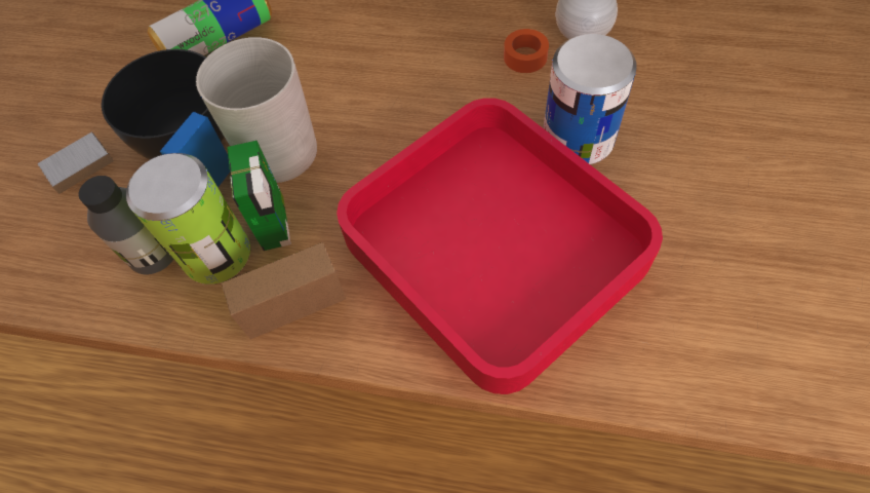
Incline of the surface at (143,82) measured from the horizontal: 82°
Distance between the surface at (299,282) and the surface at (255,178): 0.098 metres
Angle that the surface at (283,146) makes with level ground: 88°
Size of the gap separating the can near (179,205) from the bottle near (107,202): 0.009 metres
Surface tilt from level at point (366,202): 88°
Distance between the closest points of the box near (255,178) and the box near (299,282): 0.045 metres
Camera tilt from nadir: 30°
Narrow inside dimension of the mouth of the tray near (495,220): 0.195 metres
